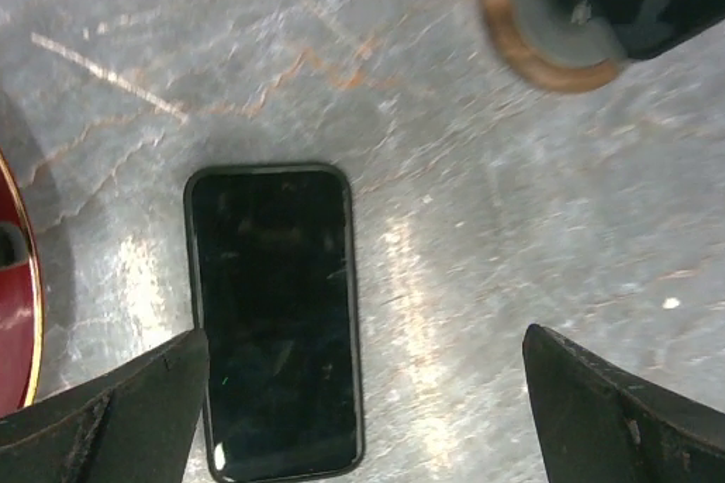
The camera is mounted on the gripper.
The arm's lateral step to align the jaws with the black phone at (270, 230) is 43 mm left.
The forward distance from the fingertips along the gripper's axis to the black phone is 93 mm.
